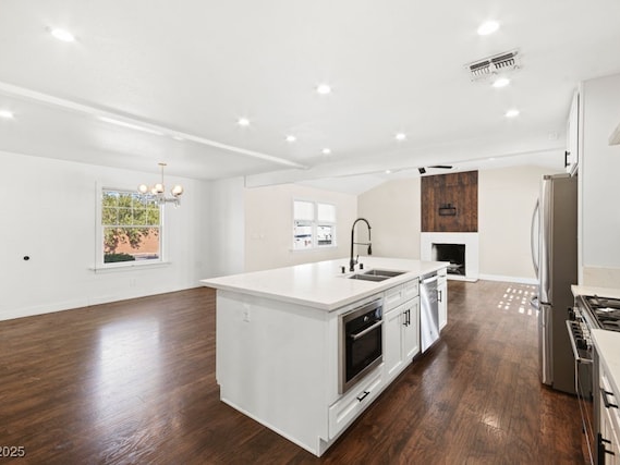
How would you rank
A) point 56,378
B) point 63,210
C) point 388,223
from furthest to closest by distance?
point 388,223 > point 63,210 > point 56,378

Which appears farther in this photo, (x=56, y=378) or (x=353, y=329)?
(x=56, y=378)

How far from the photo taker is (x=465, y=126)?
3625mm

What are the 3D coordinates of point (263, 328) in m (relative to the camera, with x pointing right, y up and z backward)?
(-0.32, -0.66, -2.15)

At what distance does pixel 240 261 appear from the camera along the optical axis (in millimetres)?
6813

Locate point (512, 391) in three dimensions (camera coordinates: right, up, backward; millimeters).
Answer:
(1681, -1319, -2575)

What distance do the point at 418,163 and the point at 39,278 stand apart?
6.15 m

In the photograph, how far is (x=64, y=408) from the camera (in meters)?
2.33

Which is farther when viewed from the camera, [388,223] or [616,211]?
[388,223]

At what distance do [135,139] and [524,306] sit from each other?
21.4 ft

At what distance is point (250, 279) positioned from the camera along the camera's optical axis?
102 inches

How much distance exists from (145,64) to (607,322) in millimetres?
3188

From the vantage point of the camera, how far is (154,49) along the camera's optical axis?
2050mm

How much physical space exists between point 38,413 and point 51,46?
254 centimetres

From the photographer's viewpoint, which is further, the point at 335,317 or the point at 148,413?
the point at 148,413

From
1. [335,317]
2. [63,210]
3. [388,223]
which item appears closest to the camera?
[335,317]

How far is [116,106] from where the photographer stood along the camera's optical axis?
293 cm

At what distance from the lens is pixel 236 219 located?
6.93 meters

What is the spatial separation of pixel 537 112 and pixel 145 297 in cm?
673

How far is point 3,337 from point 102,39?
4.04 metres

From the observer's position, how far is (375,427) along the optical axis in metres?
2.10

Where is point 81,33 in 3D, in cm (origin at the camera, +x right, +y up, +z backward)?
(-137, 119, -187)

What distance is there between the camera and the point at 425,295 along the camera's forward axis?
3212mm
